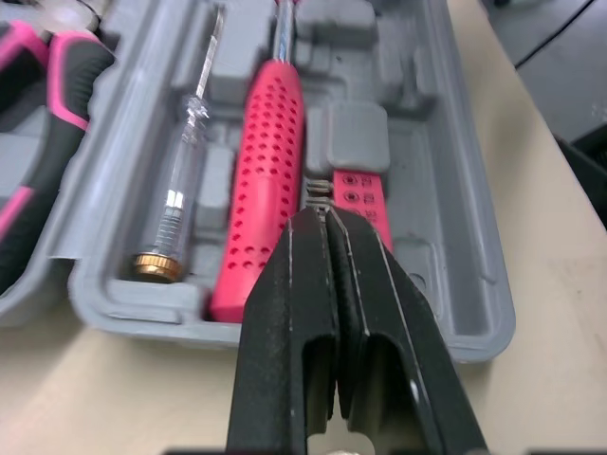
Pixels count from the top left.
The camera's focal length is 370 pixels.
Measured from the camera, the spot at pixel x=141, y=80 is 12.9 cm away.
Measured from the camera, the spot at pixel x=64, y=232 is 10.0 cm away.
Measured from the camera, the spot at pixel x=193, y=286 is 10.0 cm away.
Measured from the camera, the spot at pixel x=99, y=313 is 8.9 cm away.
